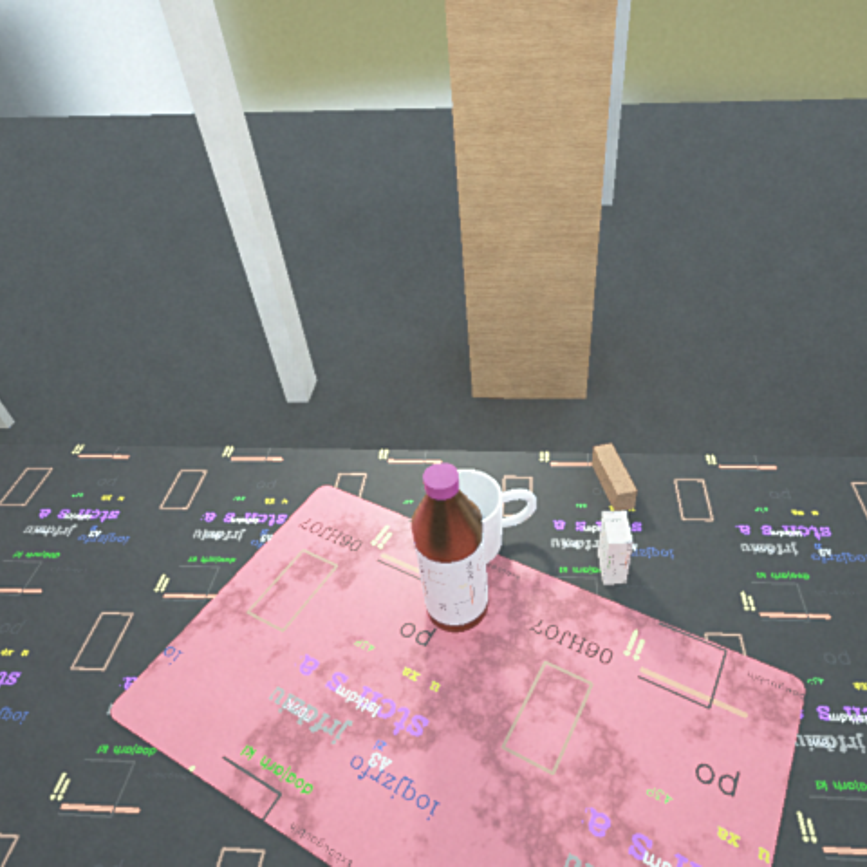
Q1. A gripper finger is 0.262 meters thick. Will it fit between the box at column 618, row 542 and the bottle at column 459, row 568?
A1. No.

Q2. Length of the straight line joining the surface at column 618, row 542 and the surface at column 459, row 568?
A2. ~0.166 meters.

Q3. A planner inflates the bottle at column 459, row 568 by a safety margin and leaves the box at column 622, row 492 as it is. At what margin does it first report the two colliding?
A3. ~0.184 meters.

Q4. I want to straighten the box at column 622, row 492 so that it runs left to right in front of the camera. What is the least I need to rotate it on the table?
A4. ~80°.

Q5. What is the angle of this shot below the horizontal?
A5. ~42°.

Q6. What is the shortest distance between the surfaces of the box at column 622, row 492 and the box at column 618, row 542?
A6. ~0.057 meters.

